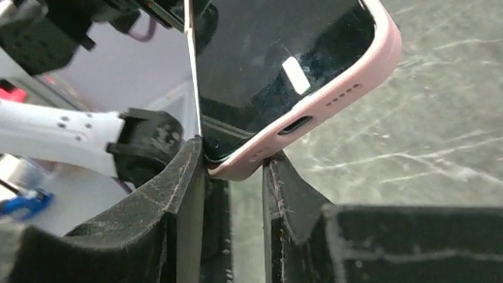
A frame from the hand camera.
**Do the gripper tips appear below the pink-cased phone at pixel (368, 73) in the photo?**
yes

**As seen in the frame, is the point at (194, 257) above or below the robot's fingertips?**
below

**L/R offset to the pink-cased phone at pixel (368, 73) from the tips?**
3.7 centimeters to the right

